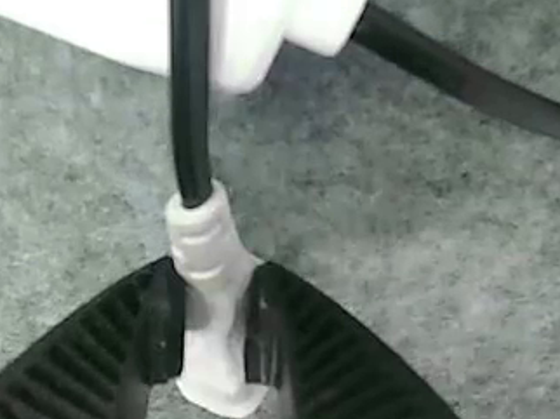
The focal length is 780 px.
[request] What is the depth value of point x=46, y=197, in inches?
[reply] approximately 5 in
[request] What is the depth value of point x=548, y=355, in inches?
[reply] approximately 6 in
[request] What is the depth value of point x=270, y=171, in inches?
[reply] approximately 5 in
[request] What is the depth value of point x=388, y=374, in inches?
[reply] approximately 4 in
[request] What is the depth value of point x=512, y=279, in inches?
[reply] approximately 5 in
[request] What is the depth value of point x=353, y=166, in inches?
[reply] approximately 5 in
